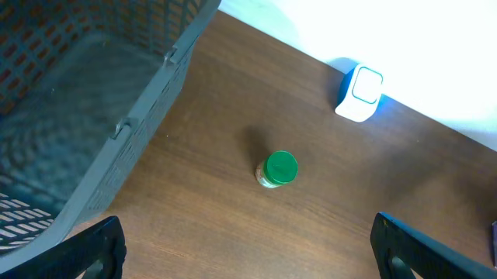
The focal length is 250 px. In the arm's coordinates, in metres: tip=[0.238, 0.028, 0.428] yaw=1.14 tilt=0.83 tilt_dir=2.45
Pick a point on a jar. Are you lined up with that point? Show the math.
Jar: at (276, 170)
Spot straight below the gripper: (188, 227)
Error right in the picture ≈ 0.154 m
Error up in the picture ≈ 0.106 m
Picture right, in the arm's axes = (cos(yaw), sin(yaw)) = (cos(1.14), sin(1.14)) = (0.418, 0.909)
Picture up, in the arm's axes = (-sin(yaw), cos(yaw)) = (-0.909, 0.418)
Move = error right · picture right + error up · picture up = 0.154 · (0.418, 0.909) + 0.106 · (-0.909, 0.418) = (-0.032, 0.184) m
Target = tip + move = (0.238, 0.028) + (-0.032, 0.184) = (0.206, 0.212) m
Distance to move = √((-0.032)² + 0.184²) = 0.187 m
Lined up (within 0.02 m)? 0.187 ≥ 0.02, so no
